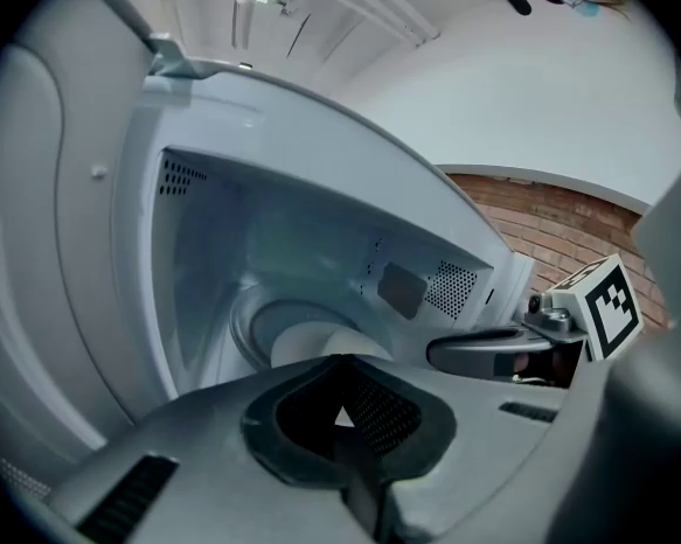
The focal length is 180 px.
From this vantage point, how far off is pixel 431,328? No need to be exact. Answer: 234 mm
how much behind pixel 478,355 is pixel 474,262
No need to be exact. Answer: 73 mm
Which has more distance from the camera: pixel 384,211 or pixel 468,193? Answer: pixel 468,193
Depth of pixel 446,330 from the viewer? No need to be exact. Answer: 213 mm
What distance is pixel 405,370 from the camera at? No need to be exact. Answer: 82 mm
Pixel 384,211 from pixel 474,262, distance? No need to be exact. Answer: 179 mm
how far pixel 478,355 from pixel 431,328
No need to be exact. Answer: 123 mm
